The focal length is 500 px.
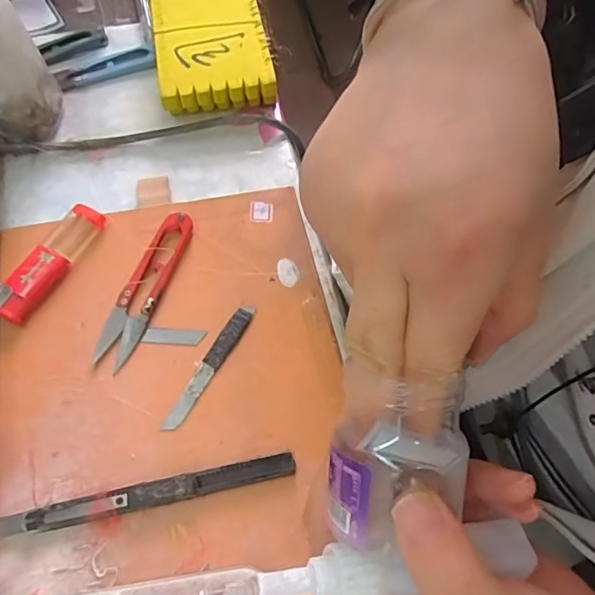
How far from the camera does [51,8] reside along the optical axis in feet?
1.318

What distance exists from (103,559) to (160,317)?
123 mm

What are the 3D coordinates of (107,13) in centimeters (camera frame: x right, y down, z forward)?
(-15.8, -23.5, 41.3)

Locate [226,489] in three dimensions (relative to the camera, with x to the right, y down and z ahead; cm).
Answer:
(-3.5, 9.4, 24.6)

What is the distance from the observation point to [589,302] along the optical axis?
199mm

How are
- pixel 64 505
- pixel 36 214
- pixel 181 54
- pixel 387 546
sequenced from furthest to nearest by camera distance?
pixel 181 54 → pixel 36 214 → pixel 64 505 → pixel 387 546

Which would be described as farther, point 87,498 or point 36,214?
point 36,214

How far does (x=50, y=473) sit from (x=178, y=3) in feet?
1.123

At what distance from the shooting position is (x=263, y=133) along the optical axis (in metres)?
0.353

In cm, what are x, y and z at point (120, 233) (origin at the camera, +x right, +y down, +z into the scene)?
(-11.0, -4.0, 31.2)

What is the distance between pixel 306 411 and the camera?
0.870 feet

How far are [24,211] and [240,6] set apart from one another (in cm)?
22.4

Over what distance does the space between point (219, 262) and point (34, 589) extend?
0.616 feet

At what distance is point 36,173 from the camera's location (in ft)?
1.091

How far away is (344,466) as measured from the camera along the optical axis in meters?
0.160

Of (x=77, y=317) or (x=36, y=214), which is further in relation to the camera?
(x=36, y=214)

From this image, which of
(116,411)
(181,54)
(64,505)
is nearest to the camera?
(64,505)

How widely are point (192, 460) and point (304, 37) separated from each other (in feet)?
4.793

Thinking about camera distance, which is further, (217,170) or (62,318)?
(217,170)

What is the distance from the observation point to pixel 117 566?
230 millimetres

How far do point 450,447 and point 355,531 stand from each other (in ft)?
0.137

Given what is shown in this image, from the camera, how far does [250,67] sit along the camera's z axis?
1.157ft

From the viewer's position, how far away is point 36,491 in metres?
0.242
